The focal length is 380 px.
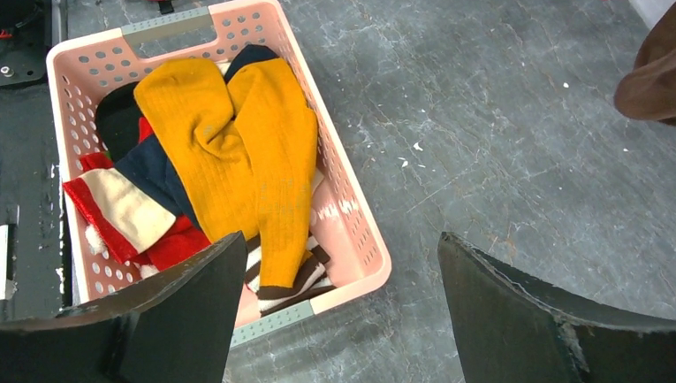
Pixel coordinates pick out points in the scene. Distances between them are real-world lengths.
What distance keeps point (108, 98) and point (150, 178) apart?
11.8cm

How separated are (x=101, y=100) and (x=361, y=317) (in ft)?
1.086

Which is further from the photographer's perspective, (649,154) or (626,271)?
(649,154)

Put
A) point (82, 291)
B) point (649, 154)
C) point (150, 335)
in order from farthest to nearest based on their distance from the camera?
point (649, 154)
point (82, 291)
point (150, 335)

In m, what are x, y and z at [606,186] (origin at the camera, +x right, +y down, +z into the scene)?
(0.286, -0.006, 0.397)

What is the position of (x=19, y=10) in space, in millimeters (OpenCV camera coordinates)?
(-348, -198, 426)

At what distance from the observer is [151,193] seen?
32.4 cm

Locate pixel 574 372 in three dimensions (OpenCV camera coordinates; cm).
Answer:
(3.9, 3.0, 6.1)

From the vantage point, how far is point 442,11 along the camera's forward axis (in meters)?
0.482

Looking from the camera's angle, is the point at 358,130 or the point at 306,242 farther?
the point at 358,130

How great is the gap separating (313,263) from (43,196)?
27.5 cm

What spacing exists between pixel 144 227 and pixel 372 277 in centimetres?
19.2

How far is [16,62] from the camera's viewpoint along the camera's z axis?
1.380 ft

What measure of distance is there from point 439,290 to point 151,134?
300 millimetres

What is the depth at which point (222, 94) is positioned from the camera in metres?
0.370

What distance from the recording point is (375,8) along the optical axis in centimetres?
48.0

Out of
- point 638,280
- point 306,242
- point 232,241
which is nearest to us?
point 232,241

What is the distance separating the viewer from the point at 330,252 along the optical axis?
359mm

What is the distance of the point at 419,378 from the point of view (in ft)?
1.062

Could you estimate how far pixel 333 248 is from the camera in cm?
36.1

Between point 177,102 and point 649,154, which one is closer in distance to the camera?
point 177,102

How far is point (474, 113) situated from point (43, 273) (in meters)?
0.457

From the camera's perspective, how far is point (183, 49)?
0.387m
